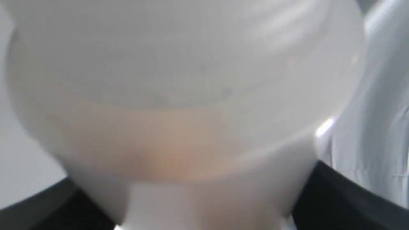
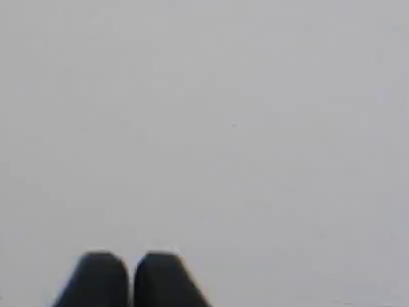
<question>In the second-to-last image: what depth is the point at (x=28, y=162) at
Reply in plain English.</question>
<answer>Looking through the camera, the point at (x=28, y=162) is about 23.6 cm away.</answer>
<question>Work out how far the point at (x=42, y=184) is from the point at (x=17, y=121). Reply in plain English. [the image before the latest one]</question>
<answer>As the crow flies, the point at (x=42, y=184) to the point at (x=17, y=121) is 5.8 cm.</answer>
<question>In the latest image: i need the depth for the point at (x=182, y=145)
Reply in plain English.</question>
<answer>The point at (x=182, y=145) is at a depth of 44.6 cm.</answer>
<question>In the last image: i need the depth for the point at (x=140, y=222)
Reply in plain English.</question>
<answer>From where the picture was taken, the point at (x=140, y=222) is about 39.2 cm away.</answer>
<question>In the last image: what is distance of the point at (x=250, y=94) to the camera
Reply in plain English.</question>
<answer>The distance from the camera to the point at (x=250, y=94) is 49.9 cm.</answer>
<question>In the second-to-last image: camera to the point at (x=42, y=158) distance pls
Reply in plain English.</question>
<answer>The camera sees the point at (x=42, y=158) at a depth of 24.5 cm.</answer>
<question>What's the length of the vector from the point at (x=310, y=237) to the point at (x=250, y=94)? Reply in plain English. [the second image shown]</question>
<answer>A string stretched from the point at (x=310, y=237) to the point at (x=250, y=94) would measure 11.4 cm.</answer>
